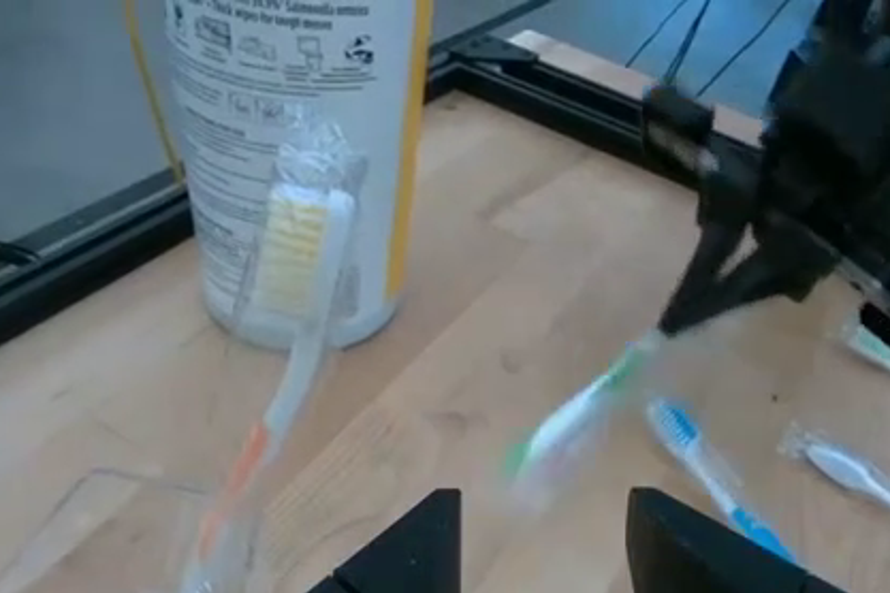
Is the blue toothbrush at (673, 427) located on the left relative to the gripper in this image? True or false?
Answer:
False.
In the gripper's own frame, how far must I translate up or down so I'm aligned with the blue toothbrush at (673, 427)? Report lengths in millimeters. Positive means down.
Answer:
85
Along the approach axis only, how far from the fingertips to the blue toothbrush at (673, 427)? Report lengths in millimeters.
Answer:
234
